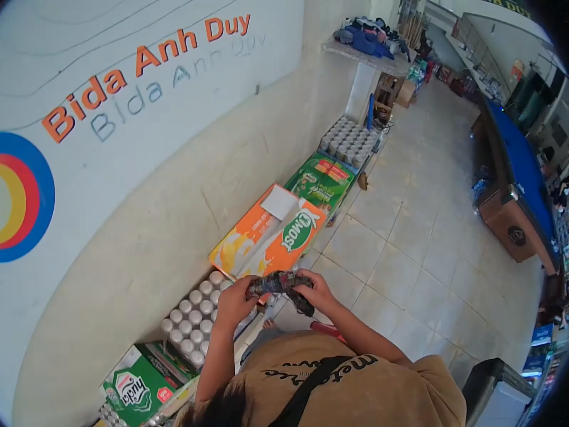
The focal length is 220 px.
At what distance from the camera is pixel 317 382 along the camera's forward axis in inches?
8.32

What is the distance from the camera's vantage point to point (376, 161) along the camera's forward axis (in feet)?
6.414

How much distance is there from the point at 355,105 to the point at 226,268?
123.1 cm

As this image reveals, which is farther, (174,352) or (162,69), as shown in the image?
(174,352)

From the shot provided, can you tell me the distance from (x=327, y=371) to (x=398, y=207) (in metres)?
1.749

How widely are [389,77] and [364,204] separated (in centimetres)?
119.8

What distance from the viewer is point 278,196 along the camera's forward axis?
0.879 metres

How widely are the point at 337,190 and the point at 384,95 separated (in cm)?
139.0

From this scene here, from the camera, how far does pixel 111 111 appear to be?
18.3 centimetres

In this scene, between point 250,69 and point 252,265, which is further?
point 252,265

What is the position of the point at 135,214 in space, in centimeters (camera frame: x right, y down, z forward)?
(-27.2, 0.0, 33.3)

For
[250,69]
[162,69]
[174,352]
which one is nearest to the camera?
[162,69]

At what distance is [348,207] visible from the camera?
1.681m

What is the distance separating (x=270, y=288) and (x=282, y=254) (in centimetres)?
33.6

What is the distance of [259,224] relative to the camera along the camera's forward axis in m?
0.844

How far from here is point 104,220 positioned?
0.258 meters

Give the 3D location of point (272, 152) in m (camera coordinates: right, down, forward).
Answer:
(-0.040, -0.219, 0.761)

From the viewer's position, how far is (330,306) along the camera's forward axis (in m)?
0.426

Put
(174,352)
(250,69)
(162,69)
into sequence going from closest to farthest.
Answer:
(162,69), (250,69), (174,352)

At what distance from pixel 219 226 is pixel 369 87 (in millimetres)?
1155

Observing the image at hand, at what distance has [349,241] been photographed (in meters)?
1.565

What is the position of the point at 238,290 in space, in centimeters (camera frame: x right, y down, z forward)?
(-10.0, 17.1, 45.3)
